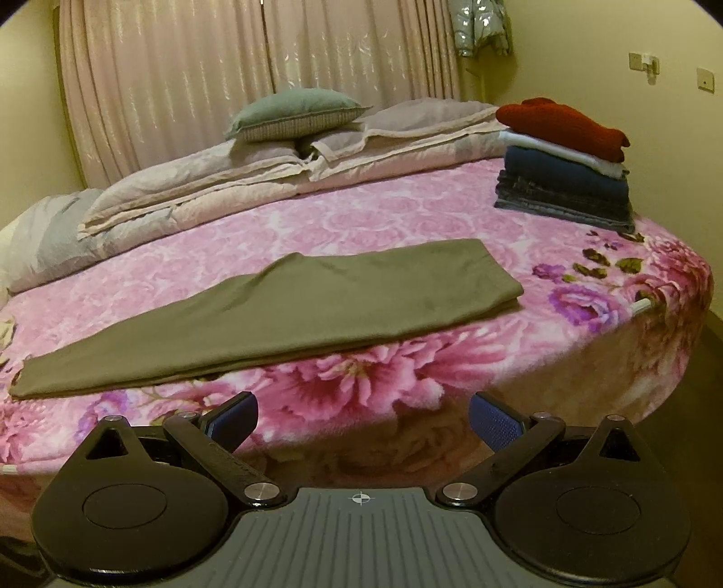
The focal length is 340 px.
Q1. Please give distance of the surface at 539,366 from the surface at 113,97.
a: 95 inches
b: 164 inches
A1. a

Q2. Please give distance of the surface at 292,232 from the surface at 395,216.
a: 15 inches
b: 9 inches
c: 5 inches
d: 25 inches
A2. b

Q3. Please give distance of the surface at 143,147 from the surface at 107,360.
a: 37 inches
b: 75 inches
A3. b

Q4. Is the distance from the camera to the surface at 143,147 greater than the distance to the surface at 539,366?
a: Yes
b: No
A4. a

